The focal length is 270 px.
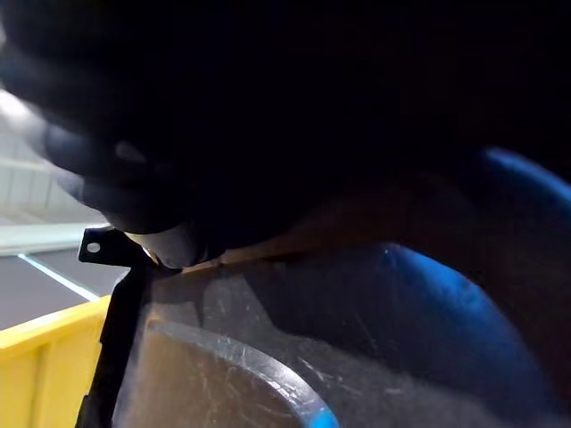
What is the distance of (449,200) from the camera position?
69 millimetres

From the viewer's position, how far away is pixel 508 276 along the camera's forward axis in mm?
60

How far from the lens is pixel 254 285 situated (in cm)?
8.5

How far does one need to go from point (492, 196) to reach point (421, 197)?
0.050ft

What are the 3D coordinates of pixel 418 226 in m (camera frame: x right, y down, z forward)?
(0.036, 0.001, 0.070)

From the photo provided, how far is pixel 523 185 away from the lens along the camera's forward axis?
6.4 centimetres

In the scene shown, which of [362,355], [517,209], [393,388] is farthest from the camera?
[393,388]

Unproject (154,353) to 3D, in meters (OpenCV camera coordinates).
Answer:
(-0.044, 0.046, 0.096)

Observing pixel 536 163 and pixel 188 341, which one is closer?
pixel 536 163

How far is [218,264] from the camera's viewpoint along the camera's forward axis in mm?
93

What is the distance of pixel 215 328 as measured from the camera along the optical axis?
8.7cm

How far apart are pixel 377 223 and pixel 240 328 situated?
51 mm

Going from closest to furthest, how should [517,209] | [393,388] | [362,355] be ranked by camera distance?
1. [517,209]
2. [362,355]
3. [393,388]

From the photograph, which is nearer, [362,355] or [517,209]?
[517,209]

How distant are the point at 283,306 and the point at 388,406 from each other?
0.206 ft

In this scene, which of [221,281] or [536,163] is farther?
[221,281]

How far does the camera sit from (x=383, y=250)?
0.08 m

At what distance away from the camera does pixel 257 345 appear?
79 millimetres

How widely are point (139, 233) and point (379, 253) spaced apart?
7.0 centimetres

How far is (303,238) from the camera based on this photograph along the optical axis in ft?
0.27

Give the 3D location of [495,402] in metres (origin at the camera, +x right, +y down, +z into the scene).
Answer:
(0.077, 0.063, 0.095)

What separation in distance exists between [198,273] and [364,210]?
6.1cm

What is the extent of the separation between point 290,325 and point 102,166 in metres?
0.06
